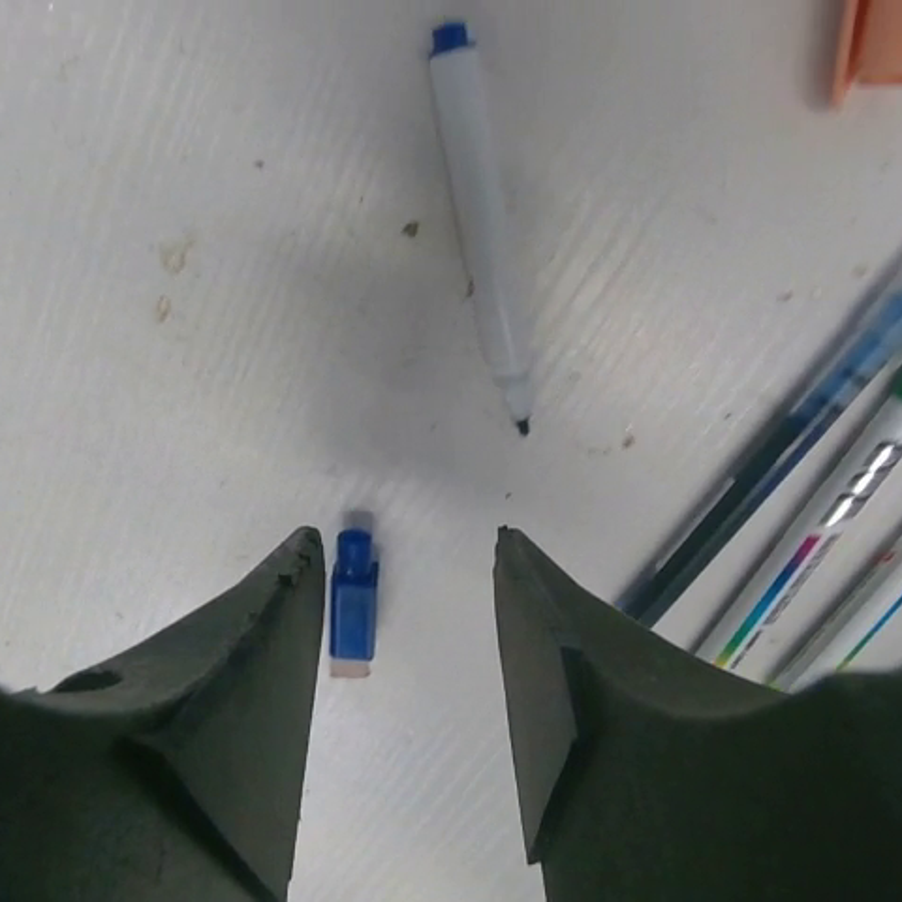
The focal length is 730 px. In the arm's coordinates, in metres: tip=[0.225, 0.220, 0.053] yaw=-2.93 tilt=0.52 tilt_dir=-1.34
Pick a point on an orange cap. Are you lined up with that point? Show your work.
Orange cap: at (893, 42)
Going straight down, the gripper lands at: (414, 477)
Gap right in the image ~ 0.086 m
Gap up in the image ~ 0.093 m
Image right, in the arm's axes = (cos(yaw), sin(yaw)) = (cos(-2.93), sin(-2.93)) = (-0.978, -0.210)
Image up, in the arm's axes = (-sin(yaw), cos(yaw)) = (0.210, -0.978)
Move = gap right * image right + gap up * image up = 0.086 * (-0.978, -0.210) + 0.093 * (0.210, -0.978) = (-0.065, -0.109) m
Goal = tip + move = (0.225, 0.220) + (-0.065, -0.109) = (0.160, 0.111) m
Length of the move = sqrt((-0.065)**2 + (-0.109)**2) = 0.127 m
Lined up (within 0.02 m)? 0.127 >= 0.02, so no
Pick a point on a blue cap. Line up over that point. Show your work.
Blue cap: at (354, 574)
Going straight down, the gripper lands at: (414, 477)
Gap right in the image ~ -0.015 m
Gap up in the image ~ -0.022 m
Image right, in the arm's axes = (cos(yaw), sin(yaw)) = (cos(-2.93), sin(-2.93)) = (-0.978, -0.210)
Image up, in the arm's axes = (-sin(yaw), cos(yaw)) = (0.210, -0.978)
Move = gap right * image right + gap up * image up = -0.015 * (-0.978, -0.210) + (-0.022) * (0.210, -0.978) = (0.010, 0.025) m
Goal = tip + move = (0.225, 0.220) + (0.010, 0.025) = (0.235, 0.245) m
Length of the move = sqrt(0.010**2 + 0.025**2) = 0.027 m
Lined up before moving (within 0.02 m)? 0.027 >= 0.02, so no
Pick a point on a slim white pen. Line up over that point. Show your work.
Slim white pen: at (466, 139)
Going straight down, the gripper lands at: (414, 477)
Gap right in the image ~ 0.011 m
Gap up in the image ~ 0.077 m
Image right, in the arm's axes = (cos(yaw), sin(yaw)) = (cos(-2.93), sin(-2.93)) = (-0.978, -0.210)
Image up, in the arm's axes = (-sin(yaw), cos(yaw)) = (0.210, -0.978)
Move = gap right * image right + gap up * image up = 0.011 * (-0.978, -0.210) + 0.077 * (0.210, -0.978) = (0.005, -0.078) m
Goal = tip + move = (0.225, 0.220) + (0.005, -0.078) = (0.230, 0.142) m
Length of the move = sqrt(0.005**2 + (-0.078)**2) = 0.078 m
Lined up before moving (within 0.02 m)? 0.078 >= 0.02, so no
